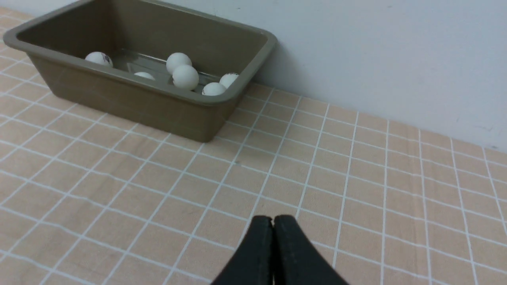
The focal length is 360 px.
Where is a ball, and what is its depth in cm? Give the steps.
Location: (185, 75)
Opposite edges: (173, 74), (199, 80)
Apparent size = sqrt((199 - 173)^2 + (80 - 74)^2) = 27 px
True size: about 3.9 cm
Depth = focal length * true size / apparent size = 360 * 3.9 / 27 = 52.0 cm
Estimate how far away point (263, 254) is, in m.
0.089
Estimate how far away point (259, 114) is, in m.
0.542
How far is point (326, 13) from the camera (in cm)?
51.5
